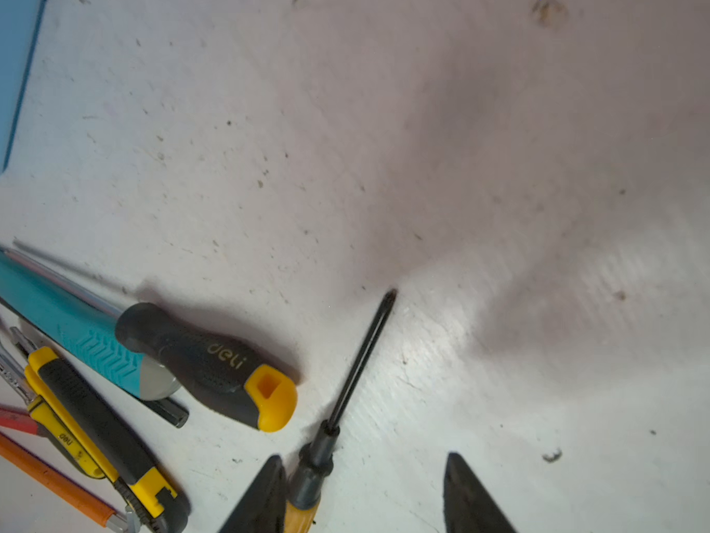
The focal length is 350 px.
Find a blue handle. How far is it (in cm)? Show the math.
Position in the image: (71, 321)
Edges: (47, 334), (74, 296)
Apparent size = sqrt((74 - 47)**2 + (334 - 296)**2) = 47 px
Real size ~ 2.6 cm
Distance from the camera = focal length * real size / apparent size = 350 * 2.6 / 47 = 19.4 cm
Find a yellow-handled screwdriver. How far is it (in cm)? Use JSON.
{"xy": [313, 469], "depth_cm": 14.9}
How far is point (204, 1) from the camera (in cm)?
10.6
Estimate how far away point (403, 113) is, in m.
0.10
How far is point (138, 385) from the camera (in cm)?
17.1
